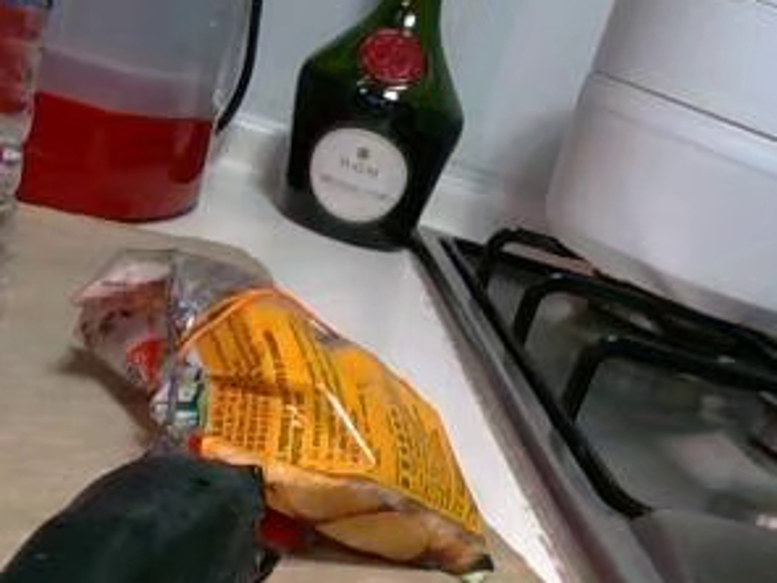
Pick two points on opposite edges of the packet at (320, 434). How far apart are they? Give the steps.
Physical size: about 14.4 cm
Edges: (106, 269), (490, 566)
Size in pixels = sqrt((490 - 106)^2 + (566 - 269)^2) = 485 px
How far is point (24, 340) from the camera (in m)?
0.334
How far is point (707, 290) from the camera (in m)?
0.553
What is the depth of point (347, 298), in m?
0.534
